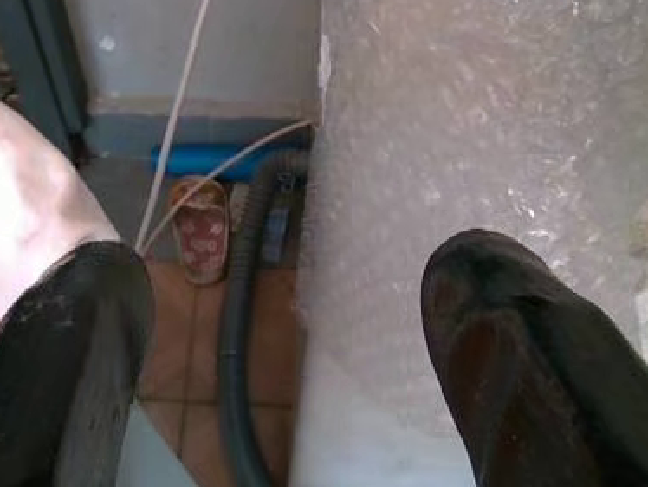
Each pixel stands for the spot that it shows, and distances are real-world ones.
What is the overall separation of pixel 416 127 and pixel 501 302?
0.146 metres

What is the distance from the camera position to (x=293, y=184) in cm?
94.2

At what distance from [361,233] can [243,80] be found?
0.681 metres

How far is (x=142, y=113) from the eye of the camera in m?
0.902

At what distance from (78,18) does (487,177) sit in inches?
30.34

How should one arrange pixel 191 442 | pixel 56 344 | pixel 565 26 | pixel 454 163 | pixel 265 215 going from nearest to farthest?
pixel 56 344 < pixel 565 26 < pixel 454 163 < pixel 191 442 < pixel 265 215

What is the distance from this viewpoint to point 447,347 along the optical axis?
9.8 cm

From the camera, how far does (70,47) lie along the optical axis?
855mm

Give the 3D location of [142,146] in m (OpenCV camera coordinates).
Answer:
(-0.250, -0.133, 0.938)

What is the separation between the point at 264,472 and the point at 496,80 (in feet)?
2.097

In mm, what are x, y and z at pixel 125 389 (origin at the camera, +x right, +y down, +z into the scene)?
(-27, 20, 93)

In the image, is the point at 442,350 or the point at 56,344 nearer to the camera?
the point at 56,344

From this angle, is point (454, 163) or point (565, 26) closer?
point (565, 26)

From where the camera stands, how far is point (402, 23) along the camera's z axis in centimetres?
20.0

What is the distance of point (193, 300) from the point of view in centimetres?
87.1

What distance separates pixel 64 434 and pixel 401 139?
18.1 cm

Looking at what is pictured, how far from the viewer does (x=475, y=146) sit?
0.213 m

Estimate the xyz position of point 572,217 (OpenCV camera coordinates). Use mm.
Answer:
(73, -8, 217)

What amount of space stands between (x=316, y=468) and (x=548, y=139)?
466 millimetres

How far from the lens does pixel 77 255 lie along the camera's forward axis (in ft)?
0.306

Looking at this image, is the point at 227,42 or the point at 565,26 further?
the point at 227,42

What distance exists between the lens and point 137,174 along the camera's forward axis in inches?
37.10

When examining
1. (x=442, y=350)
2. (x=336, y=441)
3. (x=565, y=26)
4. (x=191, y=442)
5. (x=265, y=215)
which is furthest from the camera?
(x=265, y=215)
